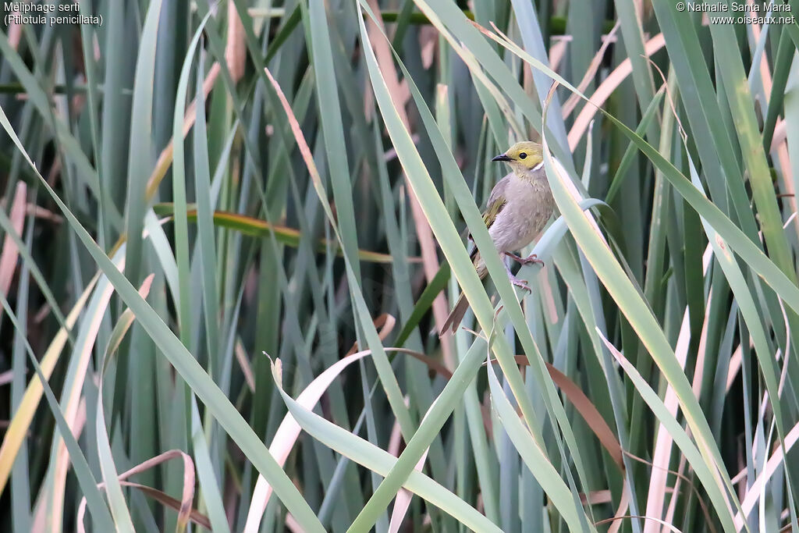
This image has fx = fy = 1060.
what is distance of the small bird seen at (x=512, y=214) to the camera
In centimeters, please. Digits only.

73.0

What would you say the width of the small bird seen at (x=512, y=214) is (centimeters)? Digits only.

4.1

